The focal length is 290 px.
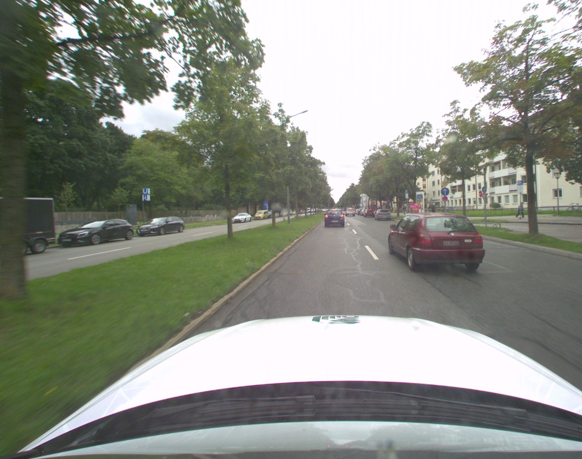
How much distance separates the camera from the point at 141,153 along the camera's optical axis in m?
49.0

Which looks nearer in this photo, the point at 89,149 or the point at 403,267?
the point at 403,267

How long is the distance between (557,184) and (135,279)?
47.6 meters

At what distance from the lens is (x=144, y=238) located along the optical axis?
21378 mm

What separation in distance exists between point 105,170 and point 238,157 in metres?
46.3

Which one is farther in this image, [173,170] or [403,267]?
[173,170]

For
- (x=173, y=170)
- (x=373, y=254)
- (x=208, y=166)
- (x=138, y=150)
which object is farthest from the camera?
(x=173, y=170)

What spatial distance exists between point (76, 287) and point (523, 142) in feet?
46.0

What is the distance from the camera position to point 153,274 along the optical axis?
6303 mm

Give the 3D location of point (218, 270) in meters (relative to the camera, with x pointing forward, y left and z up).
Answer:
(6.57, 1.51, -0.86)

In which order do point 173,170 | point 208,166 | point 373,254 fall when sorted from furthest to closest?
point 173,170, point 208,166, point 373,254

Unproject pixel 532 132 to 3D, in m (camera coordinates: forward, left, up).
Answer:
(9.52, -9.24, 3.63)

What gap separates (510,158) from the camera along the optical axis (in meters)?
12.2

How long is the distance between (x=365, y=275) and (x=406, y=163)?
2577 cm

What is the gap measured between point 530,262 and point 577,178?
19914 millimetres

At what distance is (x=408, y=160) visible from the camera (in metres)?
27.2

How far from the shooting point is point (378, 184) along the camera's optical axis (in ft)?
135

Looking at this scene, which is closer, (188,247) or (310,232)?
(188,247)

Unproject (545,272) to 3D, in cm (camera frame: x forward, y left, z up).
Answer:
(592, -588, -99)

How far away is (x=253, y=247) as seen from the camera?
1031cm

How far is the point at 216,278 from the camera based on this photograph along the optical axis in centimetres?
562

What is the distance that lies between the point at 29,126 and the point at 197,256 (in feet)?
16.5

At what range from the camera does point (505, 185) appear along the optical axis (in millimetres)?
44265
